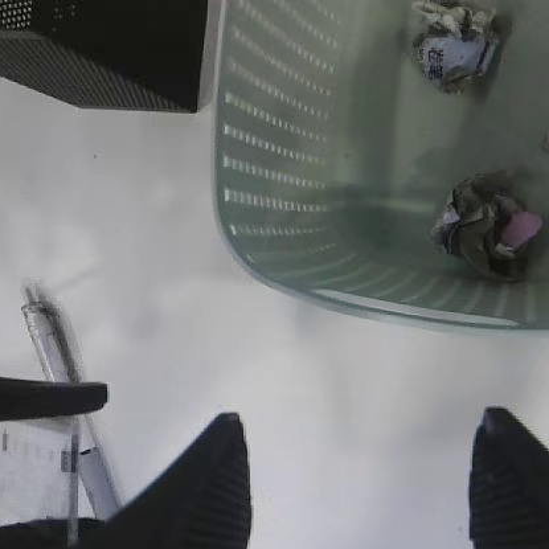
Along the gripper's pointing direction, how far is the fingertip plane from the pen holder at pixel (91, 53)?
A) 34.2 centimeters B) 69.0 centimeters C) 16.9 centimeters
C
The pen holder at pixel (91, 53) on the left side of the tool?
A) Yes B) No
A
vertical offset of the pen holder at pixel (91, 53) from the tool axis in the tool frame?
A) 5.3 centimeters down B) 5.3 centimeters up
B
